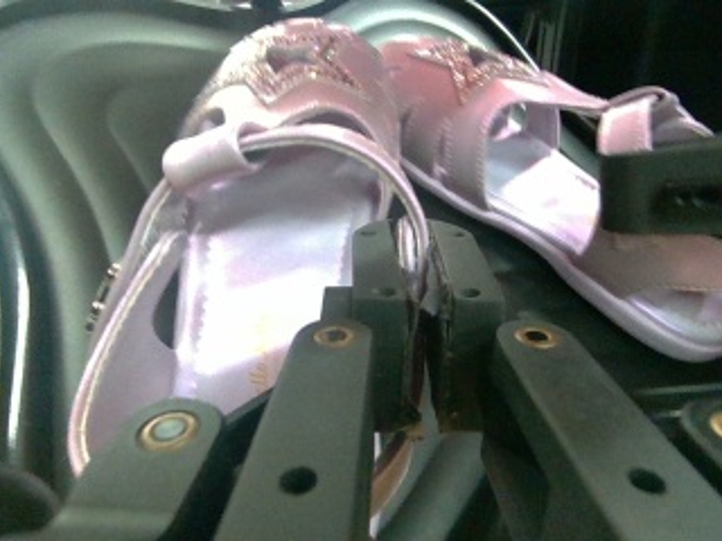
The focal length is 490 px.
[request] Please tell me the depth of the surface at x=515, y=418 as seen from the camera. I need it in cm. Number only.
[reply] 6.9
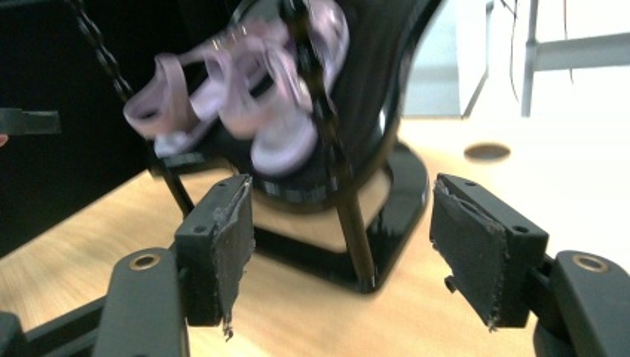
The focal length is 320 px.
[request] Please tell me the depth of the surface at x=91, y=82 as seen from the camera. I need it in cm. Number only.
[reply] 105.4
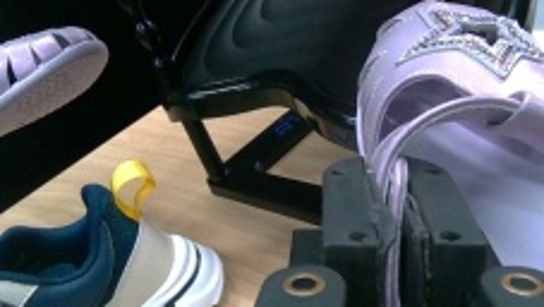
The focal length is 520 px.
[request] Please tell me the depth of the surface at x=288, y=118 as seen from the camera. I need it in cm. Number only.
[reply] 50.8
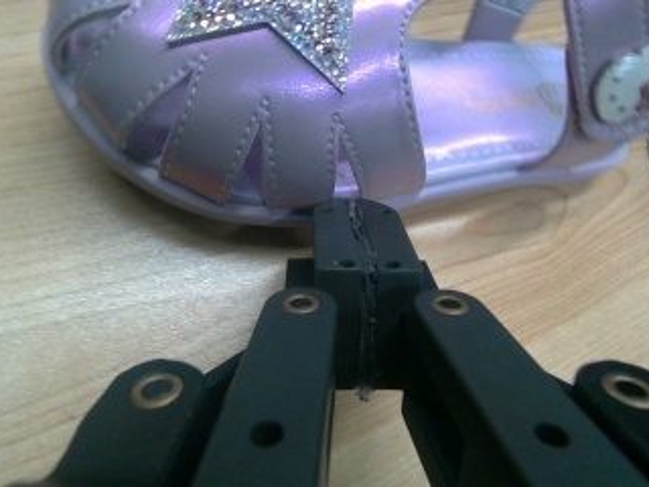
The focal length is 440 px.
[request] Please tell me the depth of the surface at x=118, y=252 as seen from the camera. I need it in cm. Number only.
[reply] 10.0
